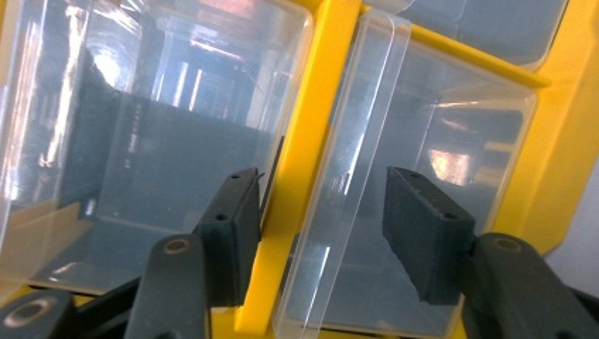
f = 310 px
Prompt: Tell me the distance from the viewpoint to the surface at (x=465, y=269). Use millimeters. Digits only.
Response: 69

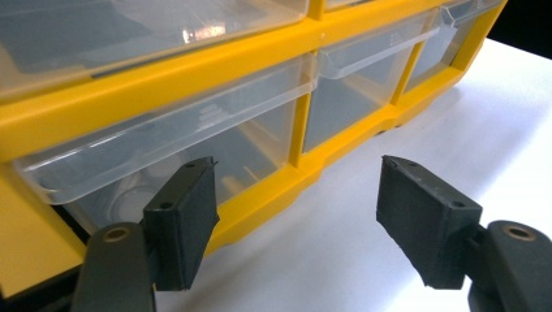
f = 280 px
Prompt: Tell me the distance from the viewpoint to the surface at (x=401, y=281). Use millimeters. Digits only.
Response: 165

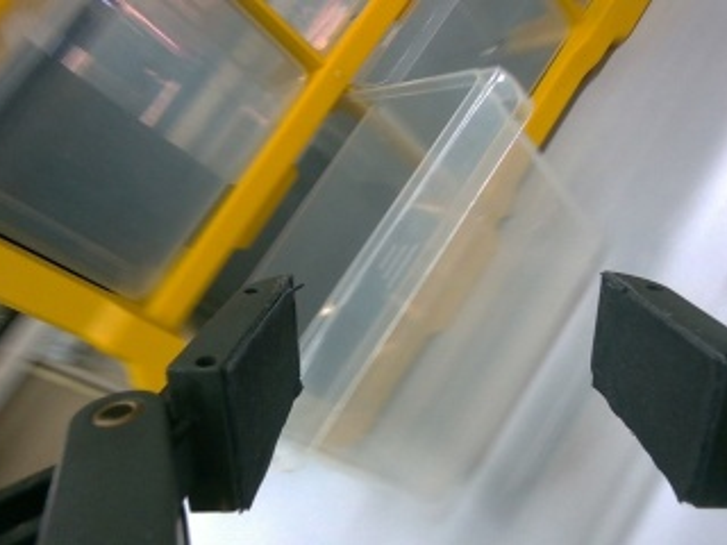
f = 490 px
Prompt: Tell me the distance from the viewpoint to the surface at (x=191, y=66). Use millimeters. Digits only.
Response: 187

